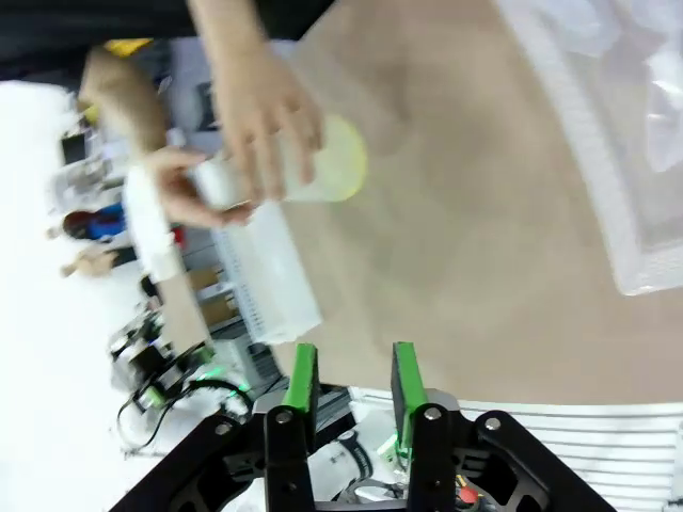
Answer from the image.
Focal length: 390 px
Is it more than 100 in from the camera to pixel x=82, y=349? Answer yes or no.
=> yes
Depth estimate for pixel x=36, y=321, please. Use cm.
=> 354.7 cm
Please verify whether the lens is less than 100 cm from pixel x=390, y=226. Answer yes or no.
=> yes
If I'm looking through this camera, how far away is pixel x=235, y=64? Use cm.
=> 31.2 cm
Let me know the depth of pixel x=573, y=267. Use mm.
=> 339 mm
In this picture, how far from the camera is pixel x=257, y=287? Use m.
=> 0.886 m
